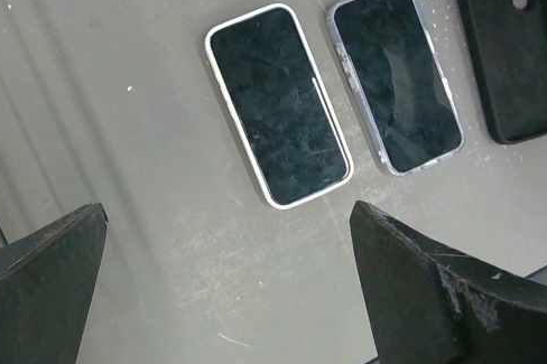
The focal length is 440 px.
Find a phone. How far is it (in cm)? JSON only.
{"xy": [260, 57], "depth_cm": 33.8}
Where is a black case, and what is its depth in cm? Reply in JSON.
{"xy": [512, 40], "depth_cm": 37.4}
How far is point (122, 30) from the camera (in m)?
0.336
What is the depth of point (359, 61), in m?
0.350
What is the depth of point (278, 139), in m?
0.341
